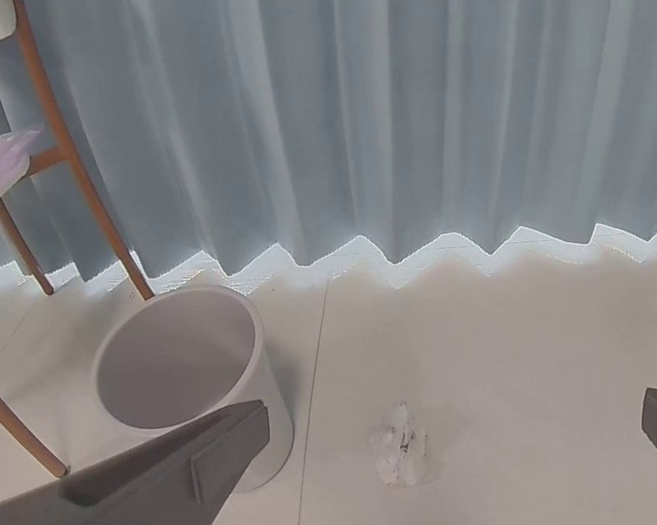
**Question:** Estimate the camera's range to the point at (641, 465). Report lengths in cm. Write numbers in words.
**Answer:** Forty-four centimetres.

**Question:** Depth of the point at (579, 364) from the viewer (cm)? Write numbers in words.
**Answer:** Fifty-nine centimetres.

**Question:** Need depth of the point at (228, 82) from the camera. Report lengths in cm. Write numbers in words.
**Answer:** Seventy-three centimetres.

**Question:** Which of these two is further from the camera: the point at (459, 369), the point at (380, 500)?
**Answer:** The point at (459, 369).

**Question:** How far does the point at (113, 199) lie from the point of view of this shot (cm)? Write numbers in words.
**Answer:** Eighty-two centimetres.

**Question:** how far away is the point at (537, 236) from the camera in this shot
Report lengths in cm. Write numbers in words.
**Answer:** Eighty-five centimetres.

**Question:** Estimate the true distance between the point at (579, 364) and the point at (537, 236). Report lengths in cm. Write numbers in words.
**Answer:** Thirty-six centimetres.

